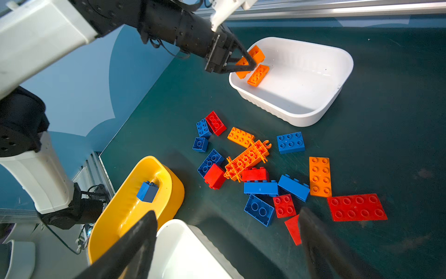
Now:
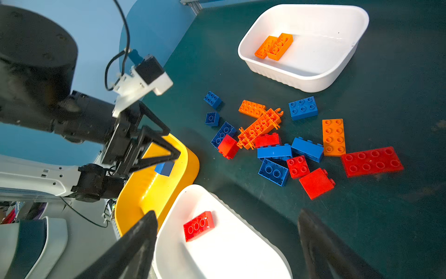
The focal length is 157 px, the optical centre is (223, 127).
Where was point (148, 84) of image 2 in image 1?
moved
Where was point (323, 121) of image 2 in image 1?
[310, 158]
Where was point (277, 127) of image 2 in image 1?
[265, 161]
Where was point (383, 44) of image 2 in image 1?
[367, 85]
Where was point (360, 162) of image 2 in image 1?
[345, 208]
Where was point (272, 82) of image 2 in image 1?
[262, 111]
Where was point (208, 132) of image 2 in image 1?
[195, 157]
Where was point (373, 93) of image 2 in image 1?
[358, 134]
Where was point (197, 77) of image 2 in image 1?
[188, 97]
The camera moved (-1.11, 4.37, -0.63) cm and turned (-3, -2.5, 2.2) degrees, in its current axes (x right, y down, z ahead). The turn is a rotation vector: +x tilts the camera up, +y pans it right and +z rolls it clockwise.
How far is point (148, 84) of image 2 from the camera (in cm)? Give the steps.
In image 1: it moved, so can't triangulate
Depth by eye ≈ 21.2 cm
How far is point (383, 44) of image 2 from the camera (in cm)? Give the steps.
In image 1: (367, 85)
Lens distortion: small, but non-square pixels can throw off triangulation
Depth by eye ≈ 30.2 cm
